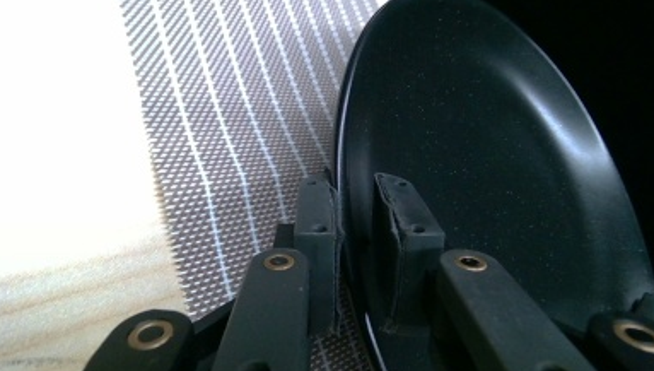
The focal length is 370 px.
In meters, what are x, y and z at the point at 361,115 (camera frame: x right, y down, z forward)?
(0.013, -0.027, 0.144)

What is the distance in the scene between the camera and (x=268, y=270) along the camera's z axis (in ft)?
0.23

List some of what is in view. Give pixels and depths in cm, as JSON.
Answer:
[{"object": "pan", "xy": [490, 154], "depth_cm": 19.7}]

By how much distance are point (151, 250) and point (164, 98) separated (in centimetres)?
5.1

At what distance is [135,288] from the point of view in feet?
0.32

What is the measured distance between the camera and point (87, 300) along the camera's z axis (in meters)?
0.09

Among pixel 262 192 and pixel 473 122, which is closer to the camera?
pixel 262 192

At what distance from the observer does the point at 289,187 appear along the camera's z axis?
139mm

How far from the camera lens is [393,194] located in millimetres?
93

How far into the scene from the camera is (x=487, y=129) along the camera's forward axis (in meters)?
0.20

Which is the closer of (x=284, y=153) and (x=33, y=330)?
(x=33, y=330)

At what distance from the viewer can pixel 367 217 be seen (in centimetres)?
11.1

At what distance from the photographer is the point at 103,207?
0.10 m

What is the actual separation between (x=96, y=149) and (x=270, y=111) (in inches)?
2.50

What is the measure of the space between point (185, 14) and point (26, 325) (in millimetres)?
113

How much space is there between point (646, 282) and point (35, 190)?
0.26 meters

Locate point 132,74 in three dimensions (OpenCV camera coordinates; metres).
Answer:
(-0.063, -0.036, 0.119)

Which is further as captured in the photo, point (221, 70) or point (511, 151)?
point (511, 151)
